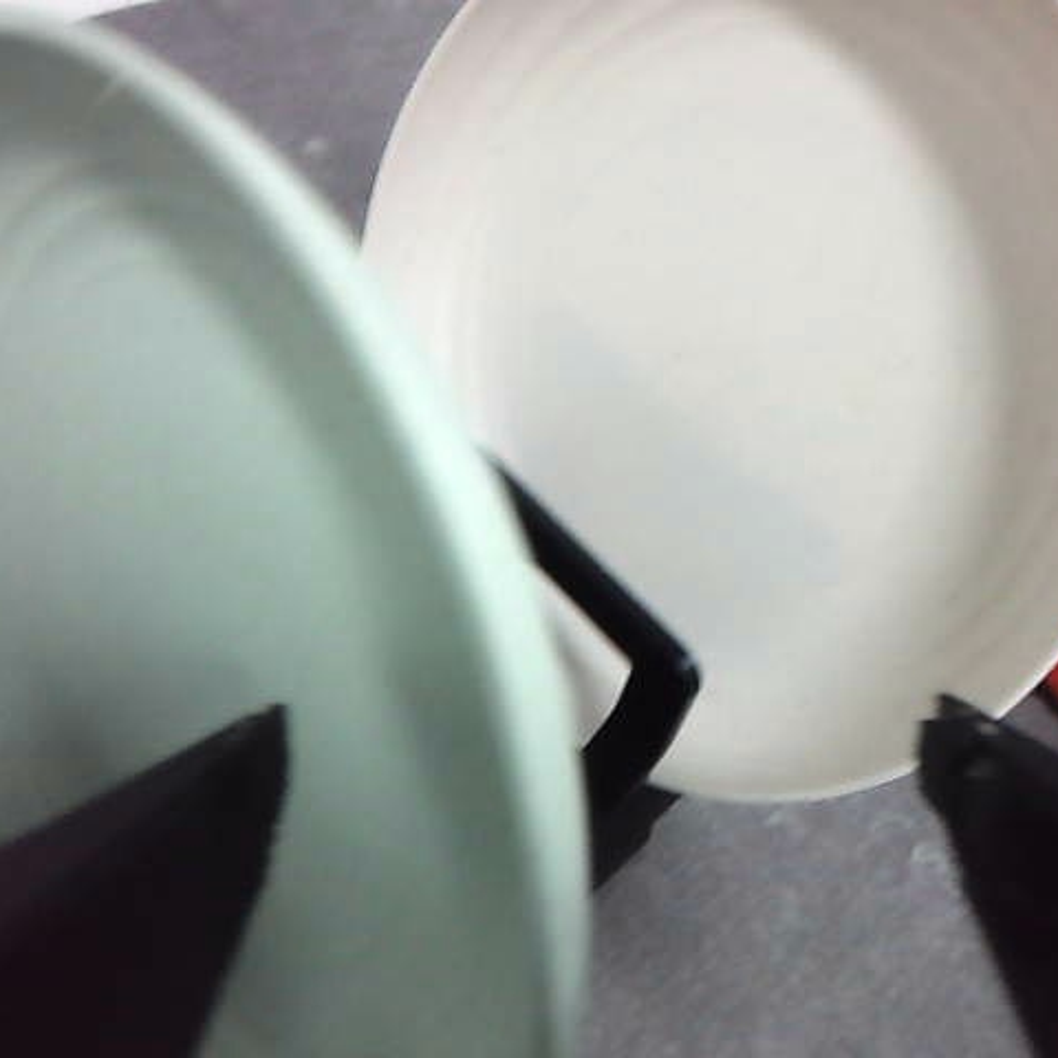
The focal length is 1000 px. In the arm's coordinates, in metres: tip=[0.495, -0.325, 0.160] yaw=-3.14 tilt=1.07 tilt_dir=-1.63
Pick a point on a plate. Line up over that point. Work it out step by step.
Plate: pixel (192, 497)
Spot straight below the gripper: (605, 745)
Gap right in the picture ≈ -0.067 m
Gap up in the picture ≈ 0.043 m
Picture right, in the arm's axes = (cos(yaw), sin(yaw)) = (cos(-3.14), sin(-3.14)) = (-1.000, -0.002)
Picture up, in the arm's axes = (-sin(yaw), cos(yaw)) = (0.002, -1.000)
Move = gap right × picture right + gap up × picture up = -0.067 × (-1.000, -0.002) + 0.043 × (0.002, -1.000) = (0.067, -0.043) m
Goal = tip + move = (0.495, -0.325) + (0.067, -0.043) = (0.562, -0.368) m
Distance to move = √(0.067² + (-0.043)²) = 0.080 m
Lined up to begin with (within 0.02 m)? 0.080 ≥ 0.02, so no
